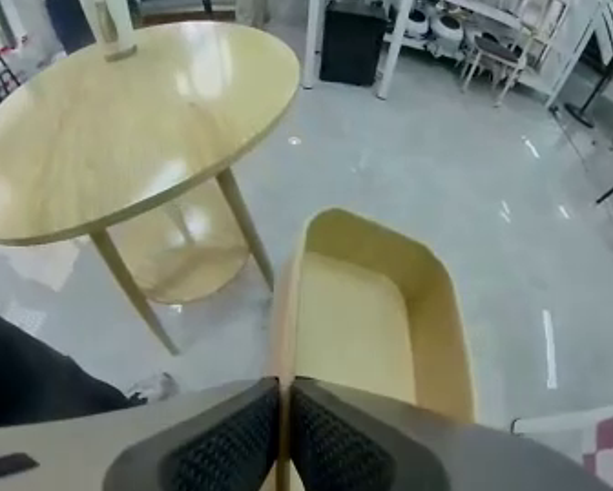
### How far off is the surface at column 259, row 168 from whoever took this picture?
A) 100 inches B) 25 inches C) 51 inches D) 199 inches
C

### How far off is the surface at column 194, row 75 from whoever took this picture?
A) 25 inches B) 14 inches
B

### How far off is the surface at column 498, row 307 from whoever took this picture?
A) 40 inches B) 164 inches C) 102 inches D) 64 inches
A

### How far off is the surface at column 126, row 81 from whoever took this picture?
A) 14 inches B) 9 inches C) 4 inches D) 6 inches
A

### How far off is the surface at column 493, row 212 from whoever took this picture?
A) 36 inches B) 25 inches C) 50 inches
C

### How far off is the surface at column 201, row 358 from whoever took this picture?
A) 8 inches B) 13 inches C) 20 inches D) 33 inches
D

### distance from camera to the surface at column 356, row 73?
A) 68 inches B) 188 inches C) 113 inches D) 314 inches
A

